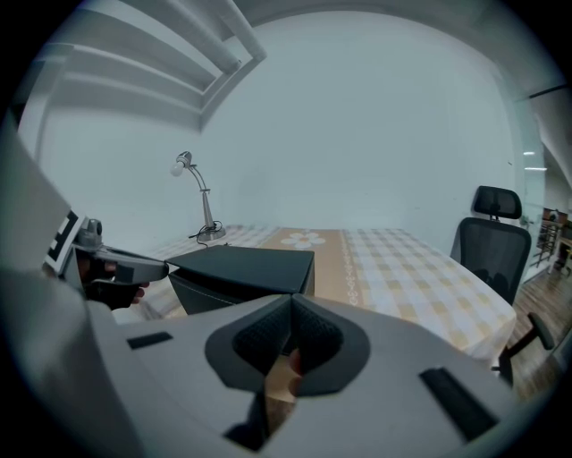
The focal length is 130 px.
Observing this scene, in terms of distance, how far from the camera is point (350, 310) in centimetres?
7.2

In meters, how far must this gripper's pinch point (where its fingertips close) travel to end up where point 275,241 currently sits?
0.438

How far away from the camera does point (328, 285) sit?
0.873 ft

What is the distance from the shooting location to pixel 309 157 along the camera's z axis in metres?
0.616

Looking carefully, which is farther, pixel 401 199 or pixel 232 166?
pixel 232 166

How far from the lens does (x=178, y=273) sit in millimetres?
158

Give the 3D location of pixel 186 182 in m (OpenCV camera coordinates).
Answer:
(-0.659, -0.290, 0.704)

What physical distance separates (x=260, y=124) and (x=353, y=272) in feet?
2.692

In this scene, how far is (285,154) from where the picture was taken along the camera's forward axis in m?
0.642

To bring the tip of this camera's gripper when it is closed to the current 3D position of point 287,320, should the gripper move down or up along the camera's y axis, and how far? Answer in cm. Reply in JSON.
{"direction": "down", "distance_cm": 2.0}

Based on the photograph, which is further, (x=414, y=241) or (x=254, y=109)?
(x=254, y=109)

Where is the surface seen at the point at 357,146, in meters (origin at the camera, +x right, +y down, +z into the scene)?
(0.321, -0.387, 0.543)

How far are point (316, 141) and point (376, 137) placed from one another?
11.60 inches

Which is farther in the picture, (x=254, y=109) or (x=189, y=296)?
(x=254, y=109)

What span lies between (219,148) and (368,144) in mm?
857

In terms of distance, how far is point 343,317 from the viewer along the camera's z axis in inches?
2.56

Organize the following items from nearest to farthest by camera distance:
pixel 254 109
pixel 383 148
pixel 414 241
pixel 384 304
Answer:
pixel 384 304 → pixel 414 241 → pixel 383 148 → pixel 254 109

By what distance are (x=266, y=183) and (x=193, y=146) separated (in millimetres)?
618

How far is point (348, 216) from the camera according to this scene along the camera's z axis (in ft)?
2.100

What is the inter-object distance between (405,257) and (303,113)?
76.6cm

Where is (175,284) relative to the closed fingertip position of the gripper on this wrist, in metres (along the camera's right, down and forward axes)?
(-0.159, 0.030, 0.044)

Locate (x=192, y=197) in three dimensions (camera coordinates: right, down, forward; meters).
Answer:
(-0.640, -0.200, 0.757)

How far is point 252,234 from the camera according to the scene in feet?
2.162

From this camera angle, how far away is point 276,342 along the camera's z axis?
0.079 meters

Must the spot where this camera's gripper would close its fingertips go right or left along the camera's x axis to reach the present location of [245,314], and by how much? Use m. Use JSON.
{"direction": "left", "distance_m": 0.020}

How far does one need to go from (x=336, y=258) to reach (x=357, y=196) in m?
0.380

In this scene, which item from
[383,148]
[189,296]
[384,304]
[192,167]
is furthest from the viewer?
[383,148]
